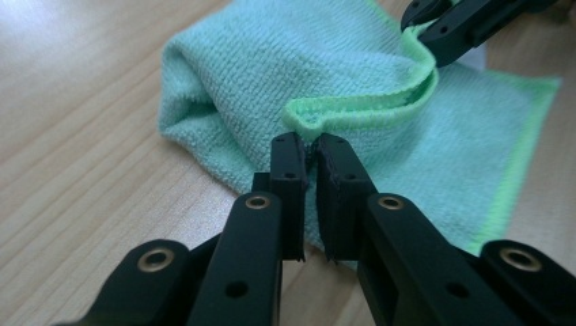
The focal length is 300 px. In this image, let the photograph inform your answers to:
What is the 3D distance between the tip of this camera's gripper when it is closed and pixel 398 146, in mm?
37

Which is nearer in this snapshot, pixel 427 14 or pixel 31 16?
pixel 427 14

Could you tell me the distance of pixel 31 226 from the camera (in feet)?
0.358

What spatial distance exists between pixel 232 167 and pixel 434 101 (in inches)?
4.16

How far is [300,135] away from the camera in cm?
9.9

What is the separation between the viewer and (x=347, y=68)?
0.100 meters

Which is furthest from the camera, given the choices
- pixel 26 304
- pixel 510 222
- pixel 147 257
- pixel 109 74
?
pixel 109 74

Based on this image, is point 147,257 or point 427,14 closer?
point 147,257

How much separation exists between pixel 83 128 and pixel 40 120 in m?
0.020

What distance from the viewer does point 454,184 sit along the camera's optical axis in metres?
0.110

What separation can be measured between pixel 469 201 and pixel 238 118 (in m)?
0.088

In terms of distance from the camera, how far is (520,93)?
0.155 meters

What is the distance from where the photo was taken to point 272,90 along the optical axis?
9.8 cm

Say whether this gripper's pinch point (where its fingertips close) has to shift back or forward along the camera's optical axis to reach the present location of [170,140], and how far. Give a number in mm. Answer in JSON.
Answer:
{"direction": "forward", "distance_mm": 18}

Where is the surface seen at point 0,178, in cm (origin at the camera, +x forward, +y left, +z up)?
(11.7, 11.5, -0.6)

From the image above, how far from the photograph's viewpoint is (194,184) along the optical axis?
0.121 metres

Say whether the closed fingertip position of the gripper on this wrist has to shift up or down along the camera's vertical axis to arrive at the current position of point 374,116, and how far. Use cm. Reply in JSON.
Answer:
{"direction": "up", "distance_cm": 1.8}

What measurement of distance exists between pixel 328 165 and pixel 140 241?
0.076m

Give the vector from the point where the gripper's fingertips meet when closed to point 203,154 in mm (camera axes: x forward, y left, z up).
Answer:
(3, 43, 5)

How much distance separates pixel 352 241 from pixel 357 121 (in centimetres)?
4.1

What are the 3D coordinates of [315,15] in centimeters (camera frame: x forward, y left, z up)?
(13.5, -1.3, 6.8)

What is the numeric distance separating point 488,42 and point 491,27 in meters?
0.061

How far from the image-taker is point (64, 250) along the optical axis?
0.106m

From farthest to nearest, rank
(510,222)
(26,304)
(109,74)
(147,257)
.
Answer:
1. (109,74)
2. (510,222)
3. (26,304)
4. (147,257)

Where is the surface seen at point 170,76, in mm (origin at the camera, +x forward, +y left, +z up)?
(106, 43, 31)

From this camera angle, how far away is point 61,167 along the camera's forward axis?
4.75 inches

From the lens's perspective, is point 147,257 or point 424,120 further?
point 424,120
